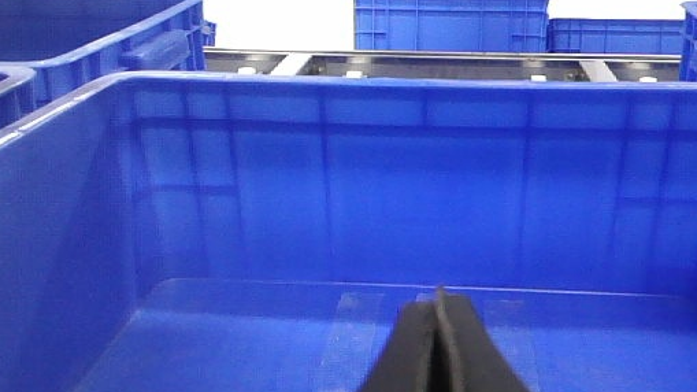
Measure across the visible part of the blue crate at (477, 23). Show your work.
True span ≈ 42.4 cm
Opposite edges: (354, 22), (545, 25)
Span in the image = √((545 - 354)² + (25 - 22)²) = 191 px
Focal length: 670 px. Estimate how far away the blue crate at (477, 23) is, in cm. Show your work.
Distance from the camera = focal length × true span / span in the image = 670 × 42.4 / 191 = 148.7 cm
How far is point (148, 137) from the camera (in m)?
0.467
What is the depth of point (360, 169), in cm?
47.1
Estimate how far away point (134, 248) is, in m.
0.475
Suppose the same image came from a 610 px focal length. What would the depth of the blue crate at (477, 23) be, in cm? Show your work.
Distance from the camera = focal length × true span / span in the image = 610 × 42.4 / 191 = 135.4 cm
